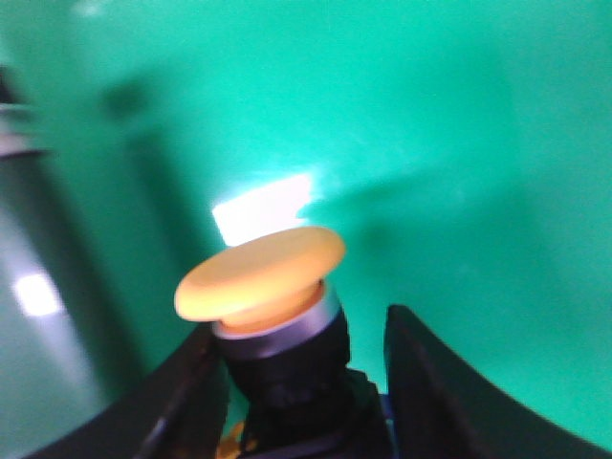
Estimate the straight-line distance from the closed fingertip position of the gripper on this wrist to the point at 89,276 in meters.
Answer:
0.065

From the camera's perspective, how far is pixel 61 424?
5.18 inches

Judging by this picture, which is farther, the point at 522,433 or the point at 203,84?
the point at 203,84

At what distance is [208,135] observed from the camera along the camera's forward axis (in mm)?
184

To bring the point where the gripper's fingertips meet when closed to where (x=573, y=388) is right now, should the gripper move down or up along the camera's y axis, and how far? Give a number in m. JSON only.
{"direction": "down", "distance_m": 0.032}

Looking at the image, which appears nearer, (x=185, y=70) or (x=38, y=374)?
(x=38, y=374)

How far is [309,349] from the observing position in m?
0.093

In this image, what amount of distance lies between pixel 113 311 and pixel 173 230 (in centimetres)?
5.7

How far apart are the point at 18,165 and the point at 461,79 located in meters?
0.143

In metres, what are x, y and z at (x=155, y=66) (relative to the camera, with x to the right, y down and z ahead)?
(-0.057, -0.059, 0.183)

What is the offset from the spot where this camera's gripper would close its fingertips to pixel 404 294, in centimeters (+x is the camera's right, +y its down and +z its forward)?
(3.6, -0.3, 6.5)

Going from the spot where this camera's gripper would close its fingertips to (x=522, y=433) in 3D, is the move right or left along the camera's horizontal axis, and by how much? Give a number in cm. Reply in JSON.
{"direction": "right", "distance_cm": 2.7}

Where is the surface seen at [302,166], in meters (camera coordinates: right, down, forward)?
(0.000, -0.020, 0.181)

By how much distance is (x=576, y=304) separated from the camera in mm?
174

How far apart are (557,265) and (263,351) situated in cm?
13.0

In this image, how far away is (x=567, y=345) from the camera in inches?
6.95

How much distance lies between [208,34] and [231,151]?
44 millimetres

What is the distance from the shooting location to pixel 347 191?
0.180 metres

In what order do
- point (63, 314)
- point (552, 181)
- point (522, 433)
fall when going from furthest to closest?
1. point (552, 181)
2. point (63, 314)
3. point (522, 433)

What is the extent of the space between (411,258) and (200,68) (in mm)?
109

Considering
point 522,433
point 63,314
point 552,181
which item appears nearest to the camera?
point 522,433

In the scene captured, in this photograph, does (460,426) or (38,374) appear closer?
(460,426)

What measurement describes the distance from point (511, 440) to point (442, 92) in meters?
0.134

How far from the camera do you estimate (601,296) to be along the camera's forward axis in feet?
0.567

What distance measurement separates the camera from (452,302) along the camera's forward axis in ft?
0.589

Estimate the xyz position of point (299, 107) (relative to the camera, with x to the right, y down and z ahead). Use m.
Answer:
(-0.001, -0.042, 0.178)

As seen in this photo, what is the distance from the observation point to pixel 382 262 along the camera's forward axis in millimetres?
181
